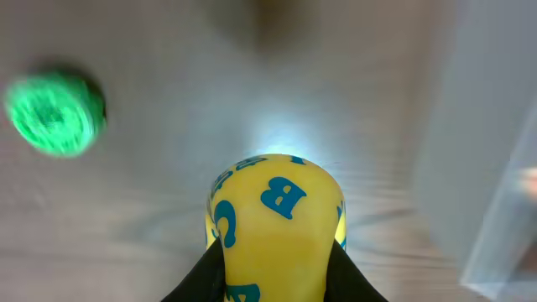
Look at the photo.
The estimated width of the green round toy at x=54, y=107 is 6 cm.
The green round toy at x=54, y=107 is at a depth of 18 cm.
